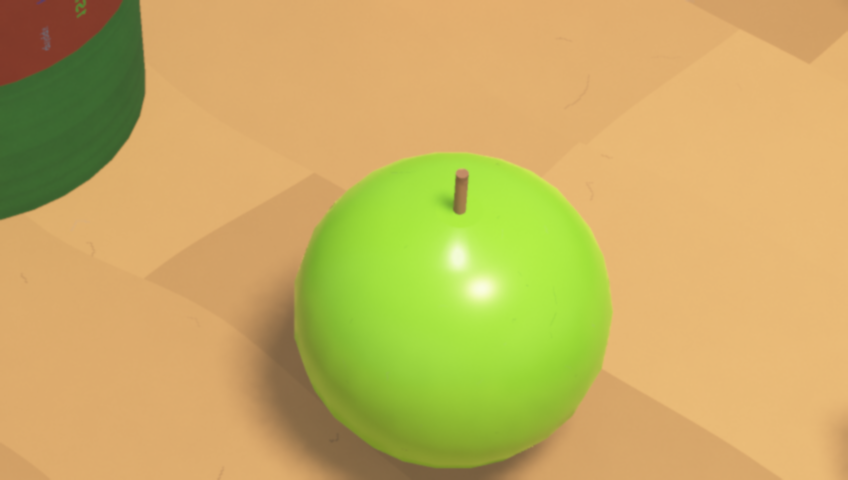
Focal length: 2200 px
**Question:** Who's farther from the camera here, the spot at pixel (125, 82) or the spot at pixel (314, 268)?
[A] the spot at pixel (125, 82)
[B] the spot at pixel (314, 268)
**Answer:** A

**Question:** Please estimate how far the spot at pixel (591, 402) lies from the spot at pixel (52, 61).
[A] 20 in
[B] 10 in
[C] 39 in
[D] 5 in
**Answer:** D

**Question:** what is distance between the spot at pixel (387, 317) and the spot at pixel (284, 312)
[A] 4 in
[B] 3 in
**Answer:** B

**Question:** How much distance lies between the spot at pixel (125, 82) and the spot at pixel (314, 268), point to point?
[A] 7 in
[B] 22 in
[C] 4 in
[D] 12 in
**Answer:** C

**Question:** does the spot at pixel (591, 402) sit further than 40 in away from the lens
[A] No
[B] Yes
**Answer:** A

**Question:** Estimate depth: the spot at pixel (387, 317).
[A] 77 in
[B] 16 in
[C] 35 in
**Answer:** B

